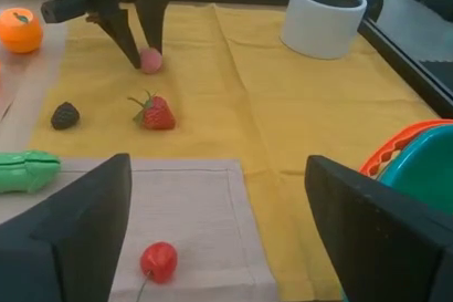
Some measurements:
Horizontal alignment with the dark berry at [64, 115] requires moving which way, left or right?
I'm going with left.
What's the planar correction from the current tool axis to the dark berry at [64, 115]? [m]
Shift 0.119 m to the left and 0.062 m down.
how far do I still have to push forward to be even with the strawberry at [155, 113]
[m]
That'd be 0.230 m.
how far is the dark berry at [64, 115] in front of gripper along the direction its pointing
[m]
Still 0.226 m.
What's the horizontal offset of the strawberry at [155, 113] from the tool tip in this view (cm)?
3.3 cm to the left, approximately.
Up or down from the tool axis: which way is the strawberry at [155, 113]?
In the gripper frame, pointing straight at the strawberry at [155, 113] requires the gripper to move down.
